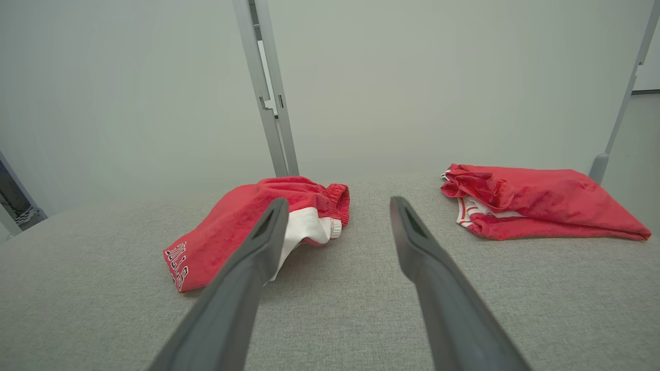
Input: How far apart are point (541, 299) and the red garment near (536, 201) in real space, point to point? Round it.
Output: 5 in
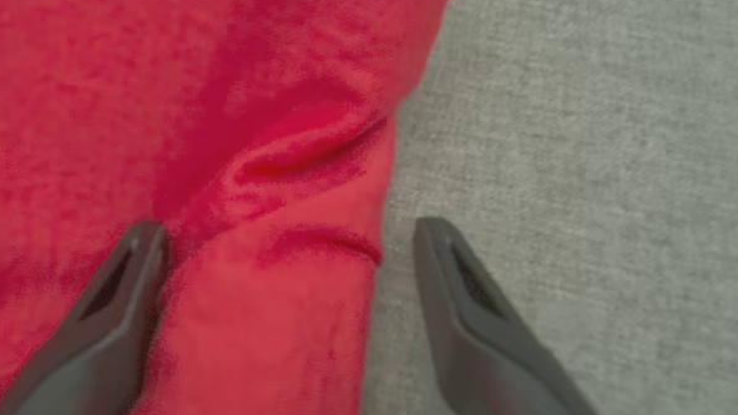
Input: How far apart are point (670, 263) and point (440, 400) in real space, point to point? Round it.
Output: 2 in
